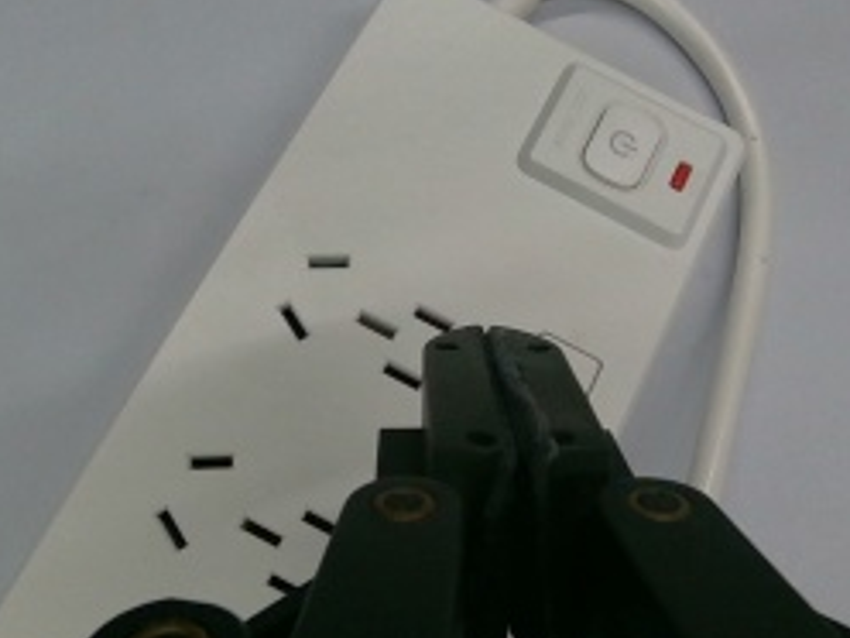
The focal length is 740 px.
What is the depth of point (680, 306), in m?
0.174
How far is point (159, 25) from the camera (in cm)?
17.8
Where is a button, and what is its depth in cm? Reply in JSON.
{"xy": [625, 142], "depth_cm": 15.3}
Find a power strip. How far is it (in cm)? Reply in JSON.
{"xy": [498, 186], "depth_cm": 15.1}
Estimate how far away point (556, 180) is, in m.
0.151
